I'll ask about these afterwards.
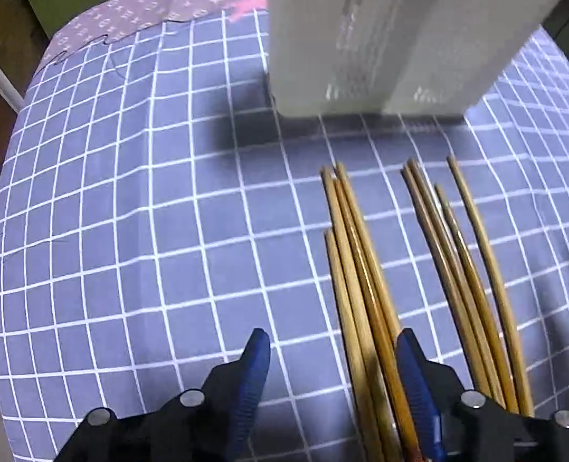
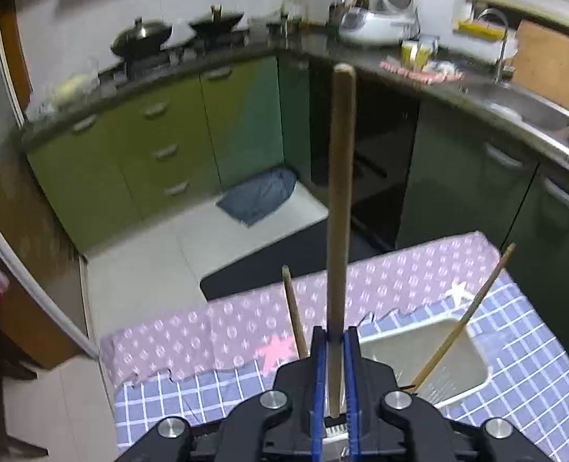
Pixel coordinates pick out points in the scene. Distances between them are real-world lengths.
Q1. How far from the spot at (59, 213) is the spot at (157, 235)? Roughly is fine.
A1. 57 cm.

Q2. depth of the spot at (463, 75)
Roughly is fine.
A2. 92 cm.

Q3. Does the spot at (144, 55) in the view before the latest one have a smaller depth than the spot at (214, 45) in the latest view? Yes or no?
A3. Yes.

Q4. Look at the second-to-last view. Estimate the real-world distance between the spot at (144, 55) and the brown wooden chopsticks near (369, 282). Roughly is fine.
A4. 24 cm.

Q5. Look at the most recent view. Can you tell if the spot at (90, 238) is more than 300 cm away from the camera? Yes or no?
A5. No.

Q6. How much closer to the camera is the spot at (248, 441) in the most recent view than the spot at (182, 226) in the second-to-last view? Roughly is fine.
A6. 11 cm.

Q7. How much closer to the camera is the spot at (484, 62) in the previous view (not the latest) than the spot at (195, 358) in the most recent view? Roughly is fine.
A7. 24 cm.

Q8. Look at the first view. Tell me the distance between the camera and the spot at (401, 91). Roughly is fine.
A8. 17 cm.

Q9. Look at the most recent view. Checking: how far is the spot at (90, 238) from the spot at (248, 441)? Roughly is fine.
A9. 178 cm.

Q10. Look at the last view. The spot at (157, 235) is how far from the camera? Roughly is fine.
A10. 168 cm.

